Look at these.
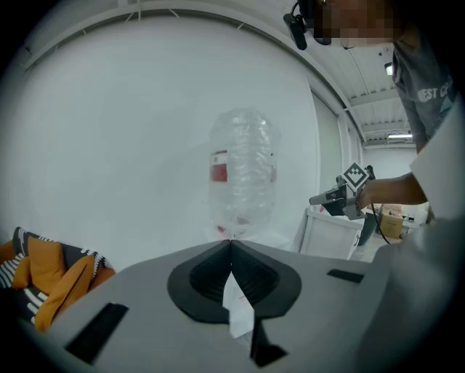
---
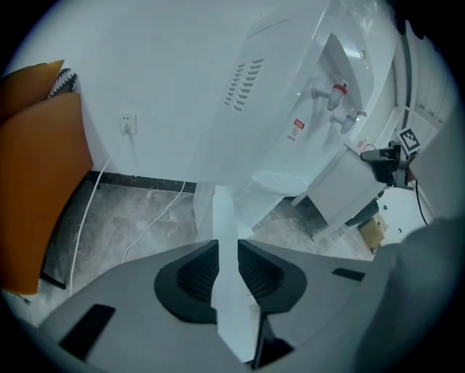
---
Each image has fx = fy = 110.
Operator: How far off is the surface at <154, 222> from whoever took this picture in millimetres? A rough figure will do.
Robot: Looking through the camera, the surface at <154, 222> is about 458 mm away.
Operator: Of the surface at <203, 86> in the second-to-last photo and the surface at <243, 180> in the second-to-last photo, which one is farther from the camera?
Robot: Of the pair the surface at <243, 180> in the second-to-last photo and the surface at <203, 86> in the second-to-last photo, the one farther out is the surface at <203, 86> in the second-to-last photo.
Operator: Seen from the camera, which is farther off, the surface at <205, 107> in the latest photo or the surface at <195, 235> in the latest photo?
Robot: Comparing the surface at <205, 107> in the latest photo with the surface at <195, 235> in the latest photo, the object at greater depth is the surface at <195, 235> in the latest photo.
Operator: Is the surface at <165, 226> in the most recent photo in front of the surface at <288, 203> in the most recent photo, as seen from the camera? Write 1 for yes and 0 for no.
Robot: 1
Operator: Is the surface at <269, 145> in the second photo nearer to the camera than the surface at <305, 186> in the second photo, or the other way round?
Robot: Between the surface at <305, 186> in the second photo and the surface at <269, 145> in the second photo, the one that comes first in depth is the surface at <269, 145> in the second photo.
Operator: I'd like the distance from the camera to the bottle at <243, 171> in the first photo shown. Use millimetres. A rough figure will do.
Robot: The camera is separated from the bottle at <243, 171> in the first photo shown by 320 mm.
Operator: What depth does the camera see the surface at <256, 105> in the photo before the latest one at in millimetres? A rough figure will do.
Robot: Looking through the camera, the surface at <256, 105> in the photo before the latest one is about 633 mm away.
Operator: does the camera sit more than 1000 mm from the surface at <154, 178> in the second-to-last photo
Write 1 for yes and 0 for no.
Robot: 0
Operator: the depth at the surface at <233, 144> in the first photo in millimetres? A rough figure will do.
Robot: The surface at <233, 144> in the first photo lies at roughly 320 mm from the camera.
